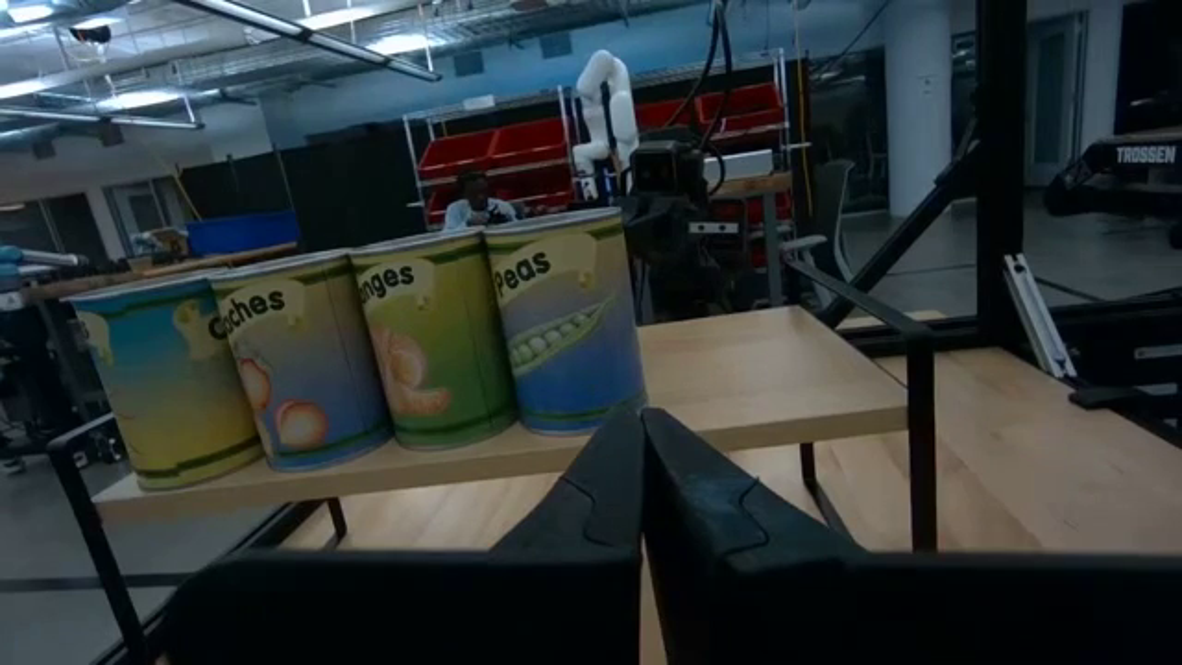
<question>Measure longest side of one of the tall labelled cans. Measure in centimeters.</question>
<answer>about 9.9 cm</answer>
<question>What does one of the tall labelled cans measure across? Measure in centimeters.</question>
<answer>about 5.9 cm</answer>
